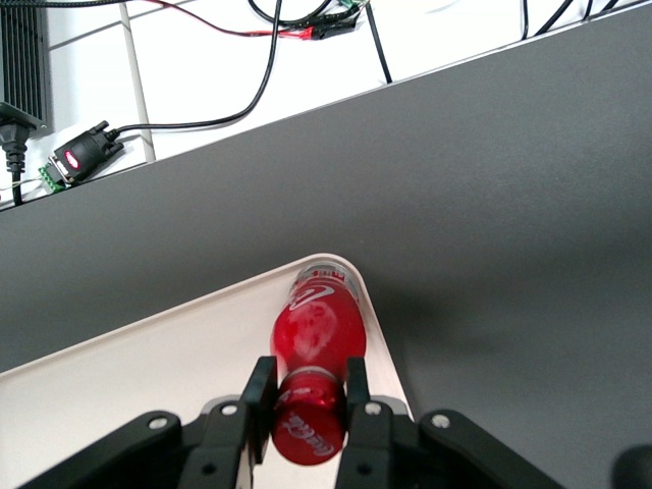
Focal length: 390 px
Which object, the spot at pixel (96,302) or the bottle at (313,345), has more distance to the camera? spot at pixel (96,302)
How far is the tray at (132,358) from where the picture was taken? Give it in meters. 0.331
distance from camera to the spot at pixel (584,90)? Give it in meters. 0.315
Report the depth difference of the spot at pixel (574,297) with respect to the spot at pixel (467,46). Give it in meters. -0.056
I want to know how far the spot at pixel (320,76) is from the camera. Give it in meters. 0.364
